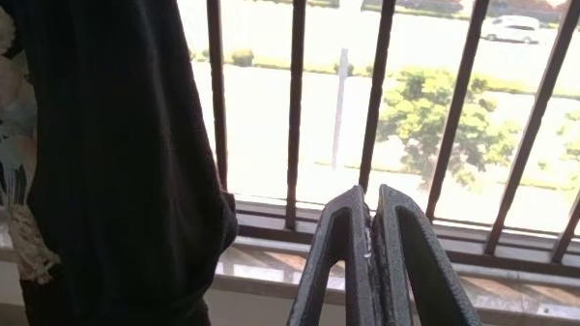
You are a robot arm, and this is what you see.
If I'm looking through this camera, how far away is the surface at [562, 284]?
The depth is 1156 mm.
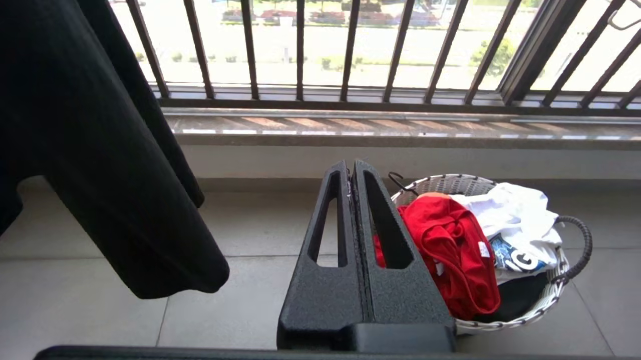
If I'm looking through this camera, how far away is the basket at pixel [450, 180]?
The depth is 787 mm.
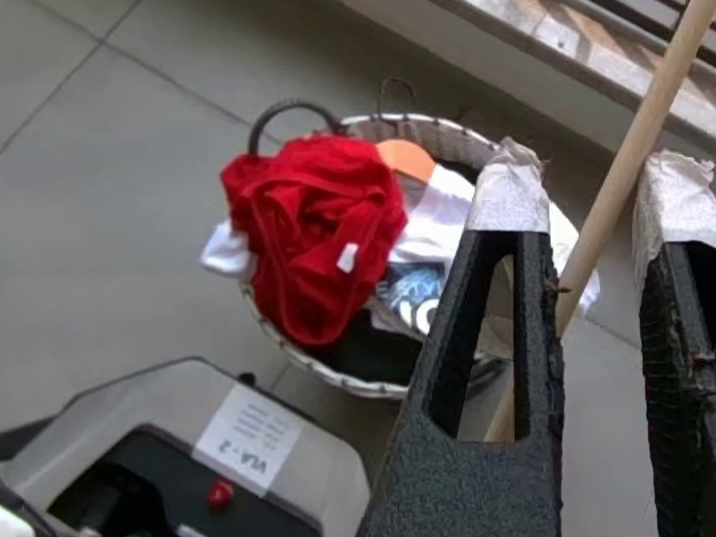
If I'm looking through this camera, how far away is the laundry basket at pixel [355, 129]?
The depth is 1112 mm.
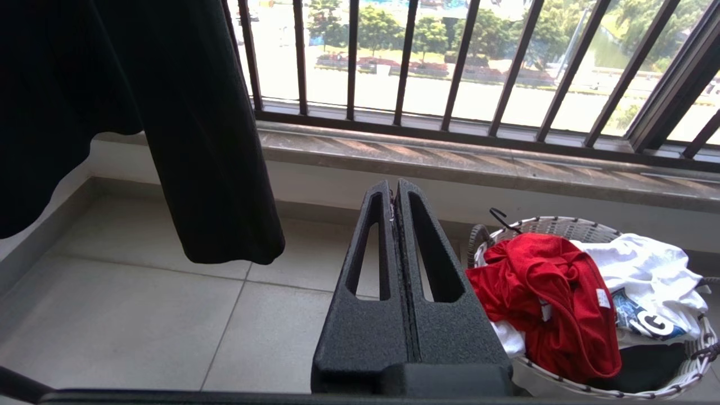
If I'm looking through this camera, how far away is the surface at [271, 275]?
The depth is 1000 mm.
